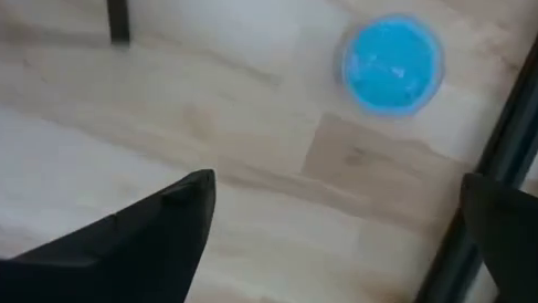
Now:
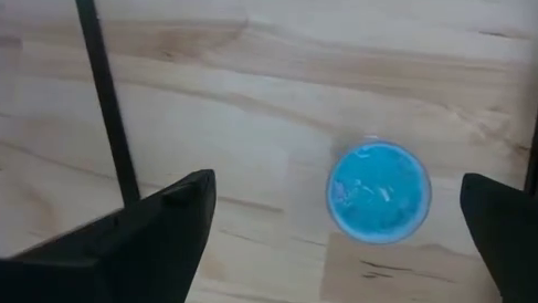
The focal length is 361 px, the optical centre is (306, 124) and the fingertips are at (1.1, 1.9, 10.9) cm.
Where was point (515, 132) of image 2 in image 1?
[512, 51]
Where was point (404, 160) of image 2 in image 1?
[422, 44]
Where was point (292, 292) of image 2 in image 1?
[274, 163]
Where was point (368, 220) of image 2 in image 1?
[376, 94]
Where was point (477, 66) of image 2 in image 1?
out of view
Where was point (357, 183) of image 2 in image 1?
[372, 58]
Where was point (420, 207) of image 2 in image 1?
[425, 92]
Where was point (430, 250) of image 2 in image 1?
[412, 145]
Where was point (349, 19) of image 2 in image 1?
out of view
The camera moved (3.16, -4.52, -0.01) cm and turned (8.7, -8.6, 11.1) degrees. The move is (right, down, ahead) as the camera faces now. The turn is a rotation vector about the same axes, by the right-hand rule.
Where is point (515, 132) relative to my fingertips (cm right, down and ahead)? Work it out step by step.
Same point in image 1: (512, 51)
Lens distortion: small
Corrected for the turn = (512, 51) rotated by (-8.7, 8.6, -11.1) degrees = (569, 56)
Parallax in y = 56 - 132 = -76 px
Pixels from centre = 56 - 124 = -68 px
Depth = (focal length * move down - pixels from centre * move ahead) / parallax = (361 * (-4.52) - (-68) * (-0.01)) / (-76) = (-1631.72 - 0.68) / (-76) = -1632.4 / (-76) = 21.5 cm
Right of the camera = (x - centre x) * depth / focal length = (515 - 306) * 21.5 / 361 = 12.4 cm
Down from the camera = (y - centre y) * depth / focal length = (132 - 124) * 21.5 / 361 = 0.5 cm
From the fingertips = (right, down, depth) - fingertips = (12.4, 0.5, 21.5) - (1.1, 1.9, 10.9) = (11.3, -1.4, 10.6) cm
Between the fingers? no
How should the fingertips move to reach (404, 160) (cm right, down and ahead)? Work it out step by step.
Same point in image 1: (422, 44)
Lens distortion: small
Corrected for the turn = (422, 44) rotated by (-8.7, 8.6, -11.1) degrees = (468, 70)
Parallax in y = 70 - 160 = -90 px
Pixels from centre = 70 - 124 = -54 px
Depth = (focal length * move down - pixels from centre * move ahead) / parallax = (361 * (-4.52) - (-54) * (-0.01)) / (-90) = (-1631.72 - 0.54) / (-90) = -1632.26 / (-90) = 18.1 cm
Right of the camera = (x - centre x) * depth / focal length = (404 - 306) * 18.1 / 361 = 4.9 cm
Down from the camera = (y - centre y) * depth / focal length = (160 - 124) * 18.1 / 361 = 1.8 cm
From the fingertips = (right, down, depth) - fingertips = (4.9, 1.8, 18.1) - (1.1, 1.9, 10.9) = (3.8, -0.1, 7.2) cm
Between the fingers? no
